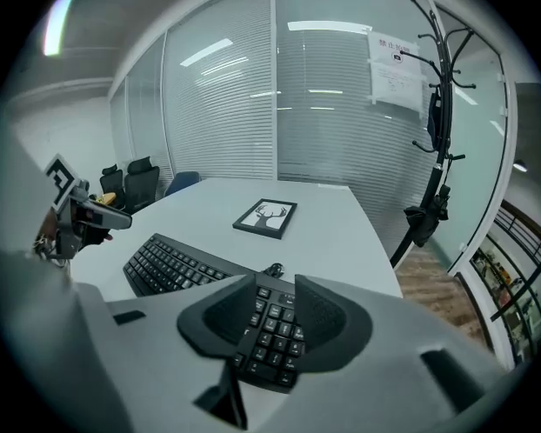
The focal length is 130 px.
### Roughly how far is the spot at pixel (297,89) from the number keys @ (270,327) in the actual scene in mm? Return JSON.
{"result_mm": 920}

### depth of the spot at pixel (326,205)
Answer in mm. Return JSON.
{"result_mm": 484}

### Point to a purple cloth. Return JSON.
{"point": null}

